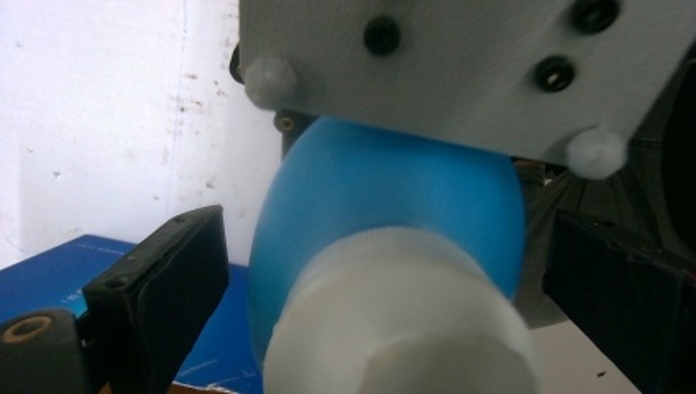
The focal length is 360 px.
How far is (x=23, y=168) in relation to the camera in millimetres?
356

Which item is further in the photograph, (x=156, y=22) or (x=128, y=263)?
(x=156, y=22)

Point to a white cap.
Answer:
(402, 320)

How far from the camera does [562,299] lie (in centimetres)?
10.7

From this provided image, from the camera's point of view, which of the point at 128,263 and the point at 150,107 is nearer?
the point at 128,263

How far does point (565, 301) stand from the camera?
0.346 ft

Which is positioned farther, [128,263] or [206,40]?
[206,40]

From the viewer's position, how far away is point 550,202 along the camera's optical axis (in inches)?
18.77

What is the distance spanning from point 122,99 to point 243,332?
0.246m

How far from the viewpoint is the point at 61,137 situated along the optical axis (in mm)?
347

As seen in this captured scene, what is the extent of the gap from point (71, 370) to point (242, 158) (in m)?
0.298

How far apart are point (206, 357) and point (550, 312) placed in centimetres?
42.5

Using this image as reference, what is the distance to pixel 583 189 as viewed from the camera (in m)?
0.461

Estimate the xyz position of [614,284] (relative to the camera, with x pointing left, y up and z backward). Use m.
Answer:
(-0.066, -0.022, -0.088)

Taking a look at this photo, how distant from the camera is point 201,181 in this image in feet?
1.162

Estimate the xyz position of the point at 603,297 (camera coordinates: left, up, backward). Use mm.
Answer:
(-66, -26, -92)

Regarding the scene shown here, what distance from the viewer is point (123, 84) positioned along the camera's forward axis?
13.07 inches
